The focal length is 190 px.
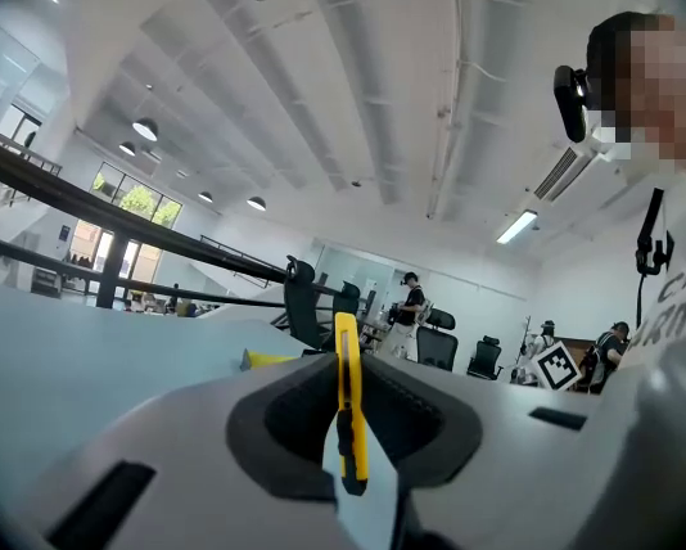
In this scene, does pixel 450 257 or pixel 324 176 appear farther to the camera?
pixel 324 176

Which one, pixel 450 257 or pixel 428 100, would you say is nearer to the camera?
pixel 428 100

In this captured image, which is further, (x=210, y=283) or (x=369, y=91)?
(x=210, y=283)

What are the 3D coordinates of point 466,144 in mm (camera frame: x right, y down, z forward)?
(1821, -1906, 2199)

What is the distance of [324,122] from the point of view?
3.092m

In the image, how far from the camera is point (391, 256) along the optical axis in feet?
15.255

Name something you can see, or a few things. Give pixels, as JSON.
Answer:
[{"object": "knife", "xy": [347, 388]}]

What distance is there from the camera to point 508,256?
375.2cm

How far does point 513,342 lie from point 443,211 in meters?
3.391

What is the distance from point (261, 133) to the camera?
370.1cm

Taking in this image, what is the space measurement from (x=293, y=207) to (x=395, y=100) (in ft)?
14.178

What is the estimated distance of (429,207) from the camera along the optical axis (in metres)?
4.048

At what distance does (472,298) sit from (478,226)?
173.7 centimetres

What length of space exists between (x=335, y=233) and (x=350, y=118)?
289.2 cm

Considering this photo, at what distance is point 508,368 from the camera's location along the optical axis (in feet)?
10.275

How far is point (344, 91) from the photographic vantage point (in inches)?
89.12

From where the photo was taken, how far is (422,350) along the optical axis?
5.587 ft

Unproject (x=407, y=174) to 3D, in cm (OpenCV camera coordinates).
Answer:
(132.3, -206.0, 355.2)
